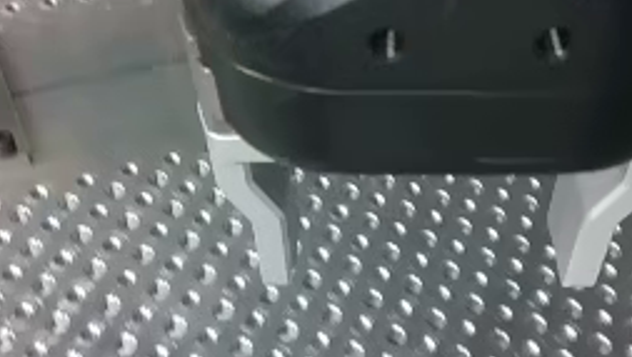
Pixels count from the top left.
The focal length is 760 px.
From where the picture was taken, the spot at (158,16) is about 445 millimeters away.
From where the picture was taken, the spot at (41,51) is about 415 millimeters away.
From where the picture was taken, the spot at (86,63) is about 411 millimeters away.
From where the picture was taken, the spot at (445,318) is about 318 millimeters away.
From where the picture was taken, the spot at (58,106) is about 388 millimeters away.
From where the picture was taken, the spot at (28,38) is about 421 millimeters away.
